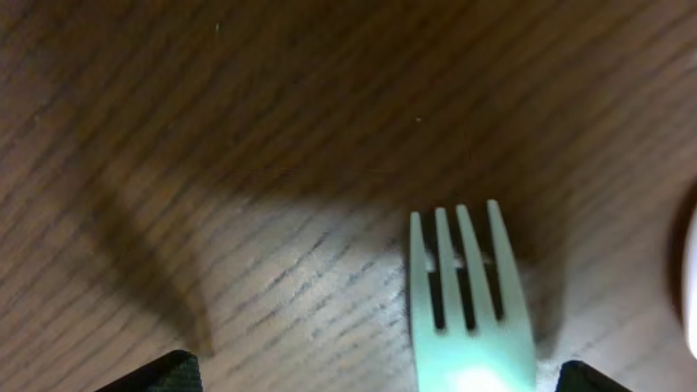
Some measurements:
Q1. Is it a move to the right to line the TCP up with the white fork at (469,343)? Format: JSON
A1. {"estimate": true}

